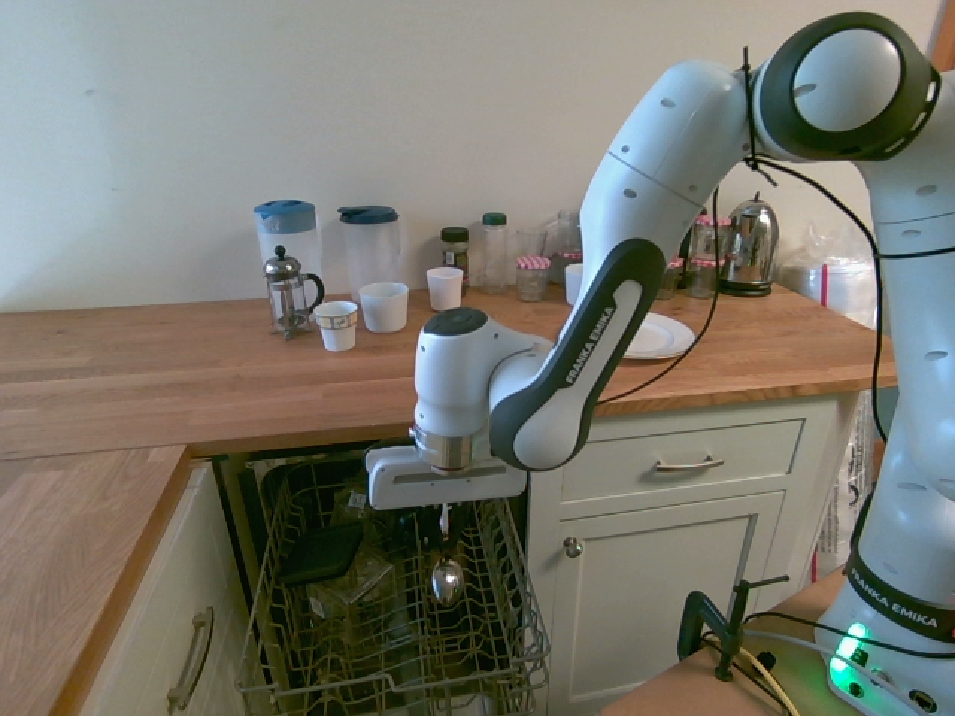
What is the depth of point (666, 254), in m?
0.57
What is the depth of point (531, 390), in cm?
58.8
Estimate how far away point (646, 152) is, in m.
0.54
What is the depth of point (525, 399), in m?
0.59
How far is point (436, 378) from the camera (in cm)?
65.4
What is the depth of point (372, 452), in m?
0.72
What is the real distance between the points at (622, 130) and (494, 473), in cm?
42.6
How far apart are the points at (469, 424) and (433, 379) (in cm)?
7.1
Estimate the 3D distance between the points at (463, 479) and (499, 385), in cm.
16.5
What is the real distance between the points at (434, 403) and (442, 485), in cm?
13.4
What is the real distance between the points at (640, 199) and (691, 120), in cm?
7.8
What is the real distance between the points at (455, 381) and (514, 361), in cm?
6.9
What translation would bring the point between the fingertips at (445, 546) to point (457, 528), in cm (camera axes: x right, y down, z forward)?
1.7, -3.2, -2.7
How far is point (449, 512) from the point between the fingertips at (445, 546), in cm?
7.2
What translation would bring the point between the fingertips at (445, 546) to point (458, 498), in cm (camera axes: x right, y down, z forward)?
2.0, -8.0, -6.1
